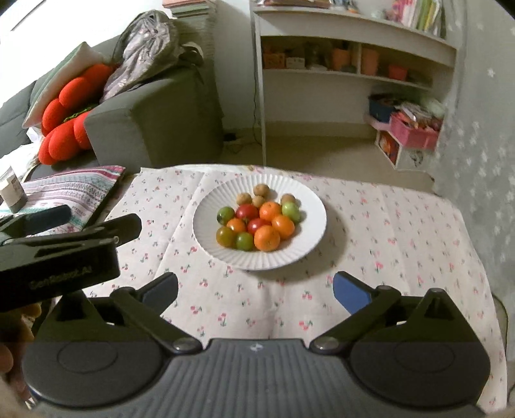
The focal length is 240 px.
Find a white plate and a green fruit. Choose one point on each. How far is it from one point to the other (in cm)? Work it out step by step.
White plate: at (310, 231), depth ≈ 35.4 cm
Green fruit: at (226, 213), depth ≈ 38.0 cm
Gap across the image ≈ 13.2 cm
Depth gap = 38.0 − 35.4 = 2.6 cm
Total distance = √(gap across the image² + depth gap²) = √(13.2² + 2.6²) = 13.5 cm
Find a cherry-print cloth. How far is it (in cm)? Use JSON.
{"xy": [406, 240], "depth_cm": 36.2}
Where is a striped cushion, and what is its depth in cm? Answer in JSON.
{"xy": [81, 189], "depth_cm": 44.8}
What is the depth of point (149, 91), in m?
0.518
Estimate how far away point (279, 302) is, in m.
0.311
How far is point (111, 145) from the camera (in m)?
0.519
